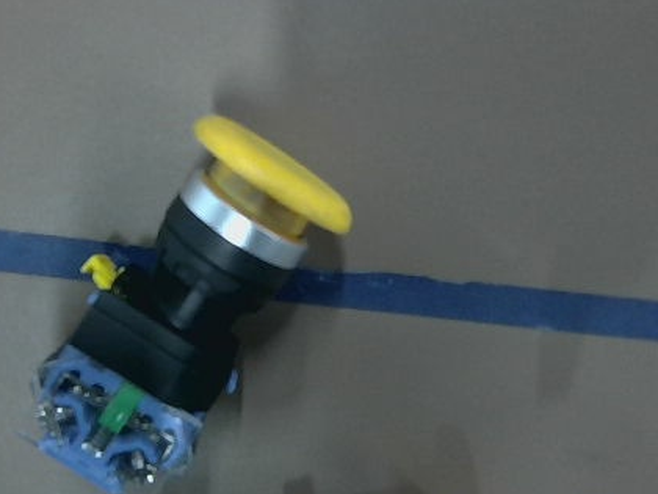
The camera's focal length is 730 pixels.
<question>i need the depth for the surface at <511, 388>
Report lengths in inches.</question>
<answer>7.3 in</answer>
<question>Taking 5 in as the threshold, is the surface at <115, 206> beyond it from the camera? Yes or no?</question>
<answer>yes</answer>
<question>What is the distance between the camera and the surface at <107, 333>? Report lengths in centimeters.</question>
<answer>14.6 cm</answer>
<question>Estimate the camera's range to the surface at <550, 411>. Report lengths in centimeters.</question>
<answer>18.7 cm</answer>
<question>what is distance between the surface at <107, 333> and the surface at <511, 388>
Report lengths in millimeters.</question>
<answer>101 mm</answer>
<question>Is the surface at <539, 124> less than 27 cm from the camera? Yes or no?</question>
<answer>yes</answer>
